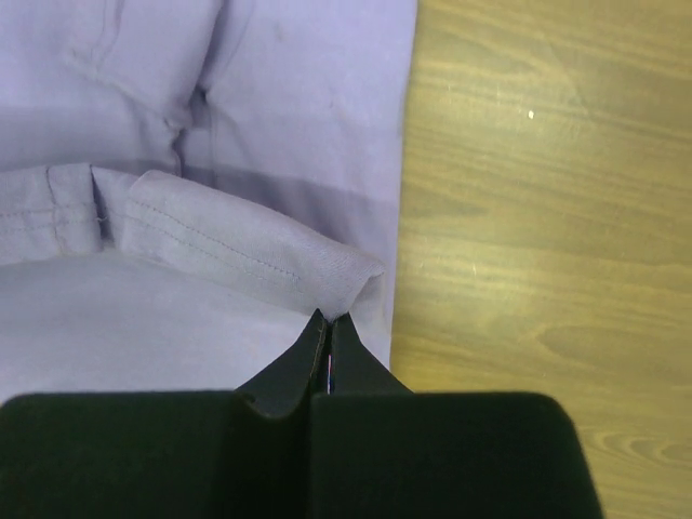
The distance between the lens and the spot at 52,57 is 0.198 meters.
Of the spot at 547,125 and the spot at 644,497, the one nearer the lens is the spot at 547,125.
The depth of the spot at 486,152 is 0.218 meters.
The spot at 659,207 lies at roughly 0.228 meters from the camera.
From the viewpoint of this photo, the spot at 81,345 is 0.239 meters away.
